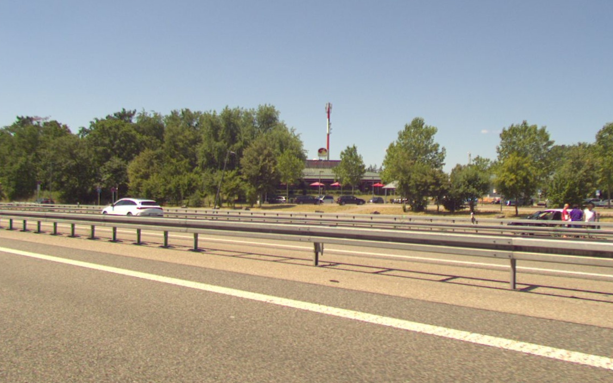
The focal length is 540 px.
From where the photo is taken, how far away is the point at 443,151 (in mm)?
77443

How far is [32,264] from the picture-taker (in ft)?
38.0

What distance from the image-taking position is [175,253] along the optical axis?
43.3 ft

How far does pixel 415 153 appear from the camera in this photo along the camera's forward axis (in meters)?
77.1

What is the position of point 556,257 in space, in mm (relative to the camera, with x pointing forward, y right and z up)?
(7315, 3393, -874)

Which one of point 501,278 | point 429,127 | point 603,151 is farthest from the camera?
point 429,127

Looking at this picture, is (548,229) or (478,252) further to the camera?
(548,229)

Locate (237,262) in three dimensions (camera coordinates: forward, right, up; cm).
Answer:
(1155, -146, -146)

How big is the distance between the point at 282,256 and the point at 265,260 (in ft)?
2.67

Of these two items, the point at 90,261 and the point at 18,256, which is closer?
the point at 90,261

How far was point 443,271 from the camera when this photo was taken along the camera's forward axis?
410 inches

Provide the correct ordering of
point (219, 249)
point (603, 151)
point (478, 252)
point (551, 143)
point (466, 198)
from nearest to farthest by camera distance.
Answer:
point (478, 252)
point (219, 249)
point (466, 198)
point (603, 151)
point (551, 143)

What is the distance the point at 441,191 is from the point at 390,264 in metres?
37.0

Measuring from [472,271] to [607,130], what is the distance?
196 ft

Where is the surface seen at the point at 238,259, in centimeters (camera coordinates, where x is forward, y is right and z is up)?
(1217, -151, -147)

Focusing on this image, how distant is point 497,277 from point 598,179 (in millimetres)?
35052

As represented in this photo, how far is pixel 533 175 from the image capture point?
4251 centimetres

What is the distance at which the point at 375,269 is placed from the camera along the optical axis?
10.7 m

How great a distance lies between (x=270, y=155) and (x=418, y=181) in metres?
22.5

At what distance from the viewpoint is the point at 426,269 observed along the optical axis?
10.9m

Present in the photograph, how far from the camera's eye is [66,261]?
11.8 meters

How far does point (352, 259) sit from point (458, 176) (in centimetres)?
3627

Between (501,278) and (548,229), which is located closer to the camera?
(501,278)
